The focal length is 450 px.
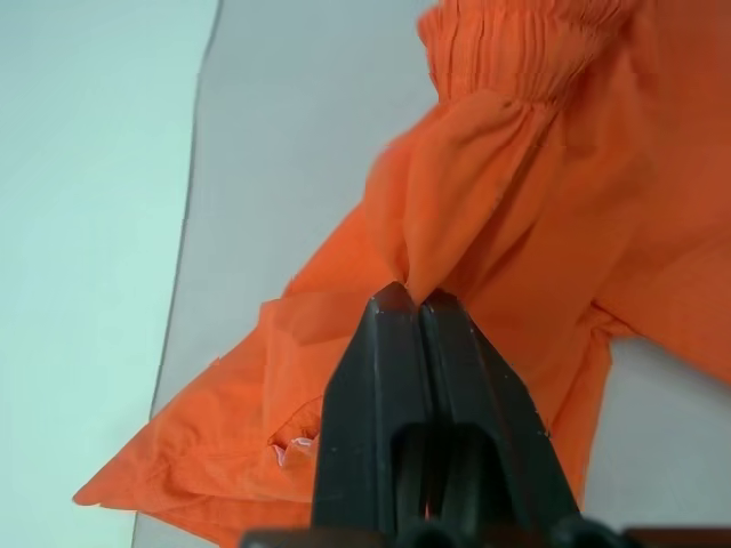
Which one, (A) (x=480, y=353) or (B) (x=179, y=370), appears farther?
(B) (x=179, y=370)

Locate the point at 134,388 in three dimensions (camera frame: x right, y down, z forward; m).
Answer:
(-0.153, 0.078, 0.299)

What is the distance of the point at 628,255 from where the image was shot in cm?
17.2

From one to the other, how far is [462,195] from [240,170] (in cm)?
26.7

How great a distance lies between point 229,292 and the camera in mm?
292

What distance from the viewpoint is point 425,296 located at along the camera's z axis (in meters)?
0.087

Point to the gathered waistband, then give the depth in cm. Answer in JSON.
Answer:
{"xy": [514, 47], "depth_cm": 9.9}

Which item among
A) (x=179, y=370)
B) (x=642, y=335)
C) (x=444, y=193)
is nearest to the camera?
(x=444, y=193)

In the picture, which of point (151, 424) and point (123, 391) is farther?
point (123, 391)

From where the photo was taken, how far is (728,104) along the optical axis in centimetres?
18.4

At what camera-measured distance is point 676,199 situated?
174 millimetres

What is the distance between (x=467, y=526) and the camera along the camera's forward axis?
0.062m

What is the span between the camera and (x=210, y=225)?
32.1 cm

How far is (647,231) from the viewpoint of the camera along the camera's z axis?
173 millimetres

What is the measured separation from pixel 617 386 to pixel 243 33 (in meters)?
0.379

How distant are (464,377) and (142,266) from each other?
0.322 metres

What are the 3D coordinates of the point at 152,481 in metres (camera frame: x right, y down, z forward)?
(-0.094, 0.093, 0.198)

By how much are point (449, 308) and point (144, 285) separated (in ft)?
0.989
